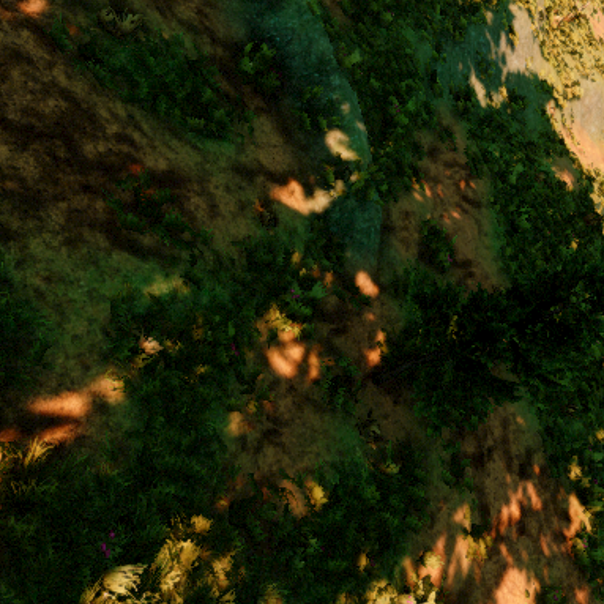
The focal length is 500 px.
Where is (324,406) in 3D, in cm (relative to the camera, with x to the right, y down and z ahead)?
(29, 137, 660)

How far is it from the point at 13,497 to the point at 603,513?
10.6 metres

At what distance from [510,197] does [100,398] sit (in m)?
11.1

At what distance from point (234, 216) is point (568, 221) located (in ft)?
33.5

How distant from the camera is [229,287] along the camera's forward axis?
6043 millimetres

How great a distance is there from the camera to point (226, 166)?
6.67 m

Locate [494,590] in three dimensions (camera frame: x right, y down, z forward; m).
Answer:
(2.86, 4.29, 7.42)

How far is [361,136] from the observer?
8.25m

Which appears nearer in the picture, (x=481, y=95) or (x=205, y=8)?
(x=205, y=8)

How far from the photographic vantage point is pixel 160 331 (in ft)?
16.6

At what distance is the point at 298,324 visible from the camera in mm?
6750

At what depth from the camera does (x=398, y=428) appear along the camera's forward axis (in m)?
7.29

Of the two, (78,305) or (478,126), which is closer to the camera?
(78,305)

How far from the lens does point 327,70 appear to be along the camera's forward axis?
8.10 m

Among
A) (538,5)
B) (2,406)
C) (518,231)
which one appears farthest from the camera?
(538,5)

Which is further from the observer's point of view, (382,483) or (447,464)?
(447,464)

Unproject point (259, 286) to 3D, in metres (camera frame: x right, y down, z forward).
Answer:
(-0.53, -0.19, 6.35)

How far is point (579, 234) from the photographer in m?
13.5

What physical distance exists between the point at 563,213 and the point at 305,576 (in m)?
11.9

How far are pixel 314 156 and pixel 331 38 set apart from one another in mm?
1993

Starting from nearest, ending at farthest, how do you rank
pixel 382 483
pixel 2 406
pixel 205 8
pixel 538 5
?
pixel 2 406 → pixel 382 483 → pixel 205 8 → pixel 538 5

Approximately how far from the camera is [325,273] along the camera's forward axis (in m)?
7.50

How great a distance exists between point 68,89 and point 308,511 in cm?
527
